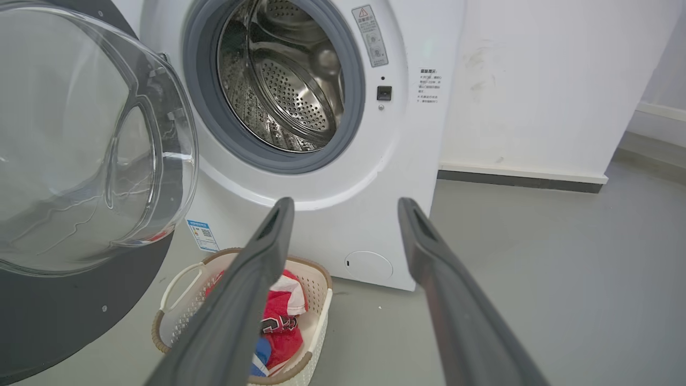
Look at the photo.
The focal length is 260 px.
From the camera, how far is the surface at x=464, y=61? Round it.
33in
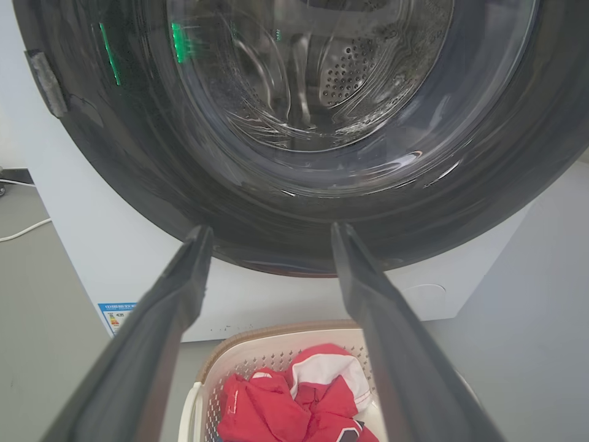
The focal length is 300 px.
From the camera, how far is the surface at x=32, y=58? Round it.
8in
